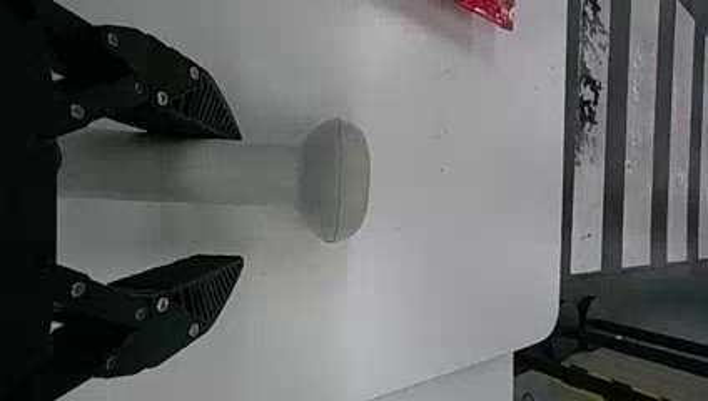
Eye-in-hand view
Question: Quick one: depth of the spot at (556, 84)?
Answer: 43.1 centimeters from the camera.

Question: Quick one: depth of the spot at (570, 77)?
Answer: 201.1 centimeters from the camera.

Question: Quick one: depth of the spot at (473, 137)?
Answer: 34.3 centimeters from the camera.

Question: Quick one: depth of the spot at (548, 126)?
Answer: 42.2 centimeters from the camera.

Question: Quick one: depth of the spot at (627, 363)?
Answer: 185.4 centimeters from the camera.

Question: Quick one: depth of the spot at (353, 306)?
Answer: 26.5 centimeters from the camera.

